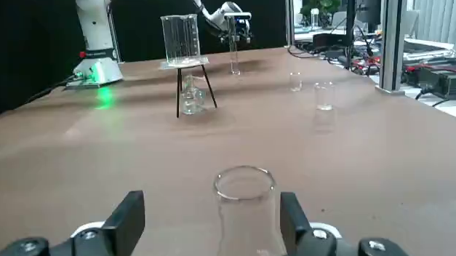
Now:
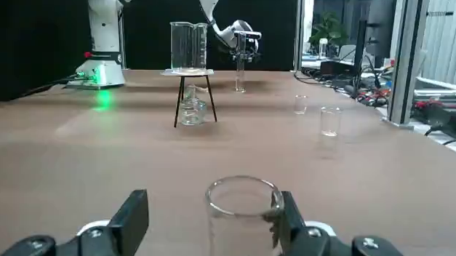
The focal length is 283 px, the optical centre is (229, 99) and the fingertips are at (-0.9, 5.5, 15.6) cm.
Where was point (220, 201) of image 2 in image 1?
[225, 189]
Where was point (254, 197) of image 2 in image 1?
[253, 182]
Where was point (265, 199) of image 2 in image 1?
[263, 184]
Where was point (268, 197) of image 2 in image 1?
[265, 182]
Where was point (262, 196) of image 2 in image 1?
[260, 181]
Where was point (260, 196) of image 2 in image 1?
[258, 182]
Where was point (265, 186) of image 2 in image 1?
[262, 173]
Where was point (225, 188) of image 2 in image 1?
[228, 179]
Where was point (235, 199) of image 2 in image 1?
[238, 186]
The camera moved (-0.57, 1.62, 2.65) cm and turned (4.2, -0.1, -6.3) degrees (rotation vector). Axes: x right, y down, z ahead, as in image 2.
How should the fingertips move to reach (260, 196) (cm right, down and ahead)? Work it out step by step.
Same point in image 1: (258, 182)
Lens distortion: small
Without the rotation = (258, 182) rotated by (-4.2, 0.1, 6.3) degrees = (249, 208)
Shift in y = 208 - 196 = 12 px
Pixels from centre = 208 - 99 = 109 px
Depth = (focal length · move down - pixels from centre · move ahead) / shift = (283 · 1.62 - 109 · 2.65) / 12 = (458.46 - 288.85) / 12 = 169.61 / 12 = 14.1 cm
Right of the camera = (x - centre x) · depth / focal length = (260 - 229) · 14.1 / 283 = 1.5 cm
Down from the camera = (y - centre y) · depth / focal length = (196 - 99) · 14.1 / 283 = 4.8 cm
Offset = (right, down, depth) - fingertips = (1.5, 4.8, 14.1) - (-0.9, 5.5, 15.6) = (2.4, -0.7, -1.5) cm
If I closed now, would that point be between the fingertips? maybe
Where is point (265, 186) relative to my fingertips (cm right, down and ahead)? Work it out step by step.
Same point in image 1: (262, 173)
Lens distortion: small
Without the rotation = (262, 173) rotated by (-4.2, 0.1, 6.3) degrees = (254, 199)
Shift in y = 199 - 186 = 13 px
Pixels from centre = 199 - 99 = 100 px
Depth = (focal length · move down - pixels from centre · move ahead) / shift = (283 · 1.62 - 100 · 2.65) / 13 = (458.46 - 265) / 13 = 193.46 / 13 = 14.9 cm
Right of the camera = (x - centre x) · depth / focal length = (265 - 229) · 14.9 / 283 = 1.9 cm
Down from the camera = (y - centre y) · depth / focal length = (186 - 99) · 14.9 / 283 = 4.6 cm
Offset = (right, down, depth) - fingertips = (1.9, 4.6, 14.9) - (-0.9, 5.5, 15.6) = (2.8, -0.9, -0.7) cm
If I closed now, would that point be between the fingertips? maybe
